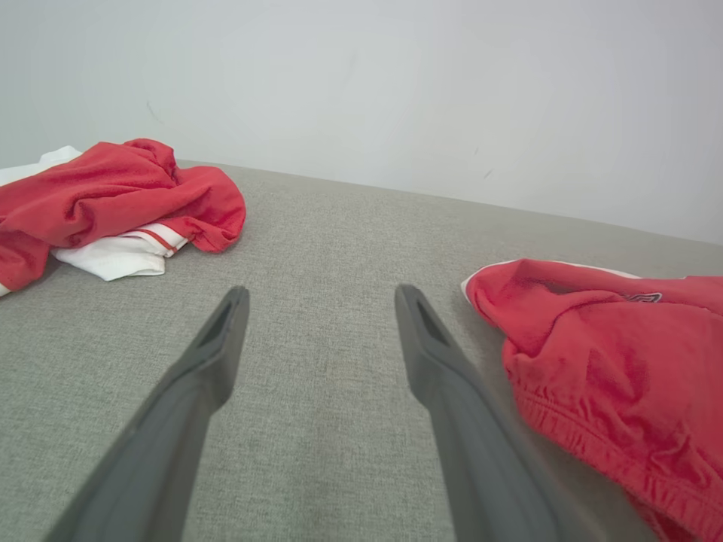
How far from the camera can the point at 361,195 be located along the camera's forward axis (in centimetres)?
44.5

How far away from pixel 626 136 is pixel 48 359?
2.699ft

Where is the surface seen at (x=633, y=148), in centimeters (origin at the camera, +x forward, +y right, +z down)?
(66.4, 45.7, -20.6)

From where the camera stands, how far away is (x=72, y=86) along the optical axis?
564 millimetres

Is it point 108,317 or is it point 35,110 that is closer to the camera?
point 108,317

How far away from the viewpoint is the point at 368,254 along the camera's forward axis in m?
0.318

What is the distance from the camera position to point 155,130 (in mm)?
607

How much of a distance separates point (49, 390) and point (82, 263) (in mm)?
97

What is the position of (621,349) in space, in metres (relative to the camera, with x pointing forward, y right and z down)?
(0.215, 0.144, 0.044)

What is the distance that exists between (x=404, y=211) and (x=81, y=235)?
30.7 centimetres

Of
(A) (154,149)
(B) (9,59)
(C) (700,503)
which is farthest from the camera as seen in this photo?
(B) (9,59)

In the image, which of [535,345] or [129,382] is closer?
[129,382]

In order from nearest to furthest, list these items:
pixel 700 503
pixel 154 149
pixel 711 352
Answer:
pixel 700 503 < pixel 711 352 < pixel 154 149

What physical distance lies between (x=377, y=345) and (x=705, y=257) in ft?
1.557

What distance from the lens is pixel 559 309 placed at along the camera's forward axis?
0.234m

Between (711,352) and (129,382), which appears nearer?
(129,382)

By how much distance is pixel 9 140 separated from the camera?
0.596 meters

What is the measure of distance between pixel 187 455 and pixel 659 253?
0.539 m

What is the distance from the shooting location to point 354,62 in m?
0.579

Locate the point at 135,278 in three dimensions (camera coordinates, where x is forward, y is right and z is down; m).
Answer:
(0.246, -0.162, 0.005)

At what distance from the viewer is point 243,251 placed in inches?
11.46

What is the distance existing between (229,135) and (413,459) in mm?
602

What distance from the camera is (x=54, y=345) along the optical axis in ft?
0.634
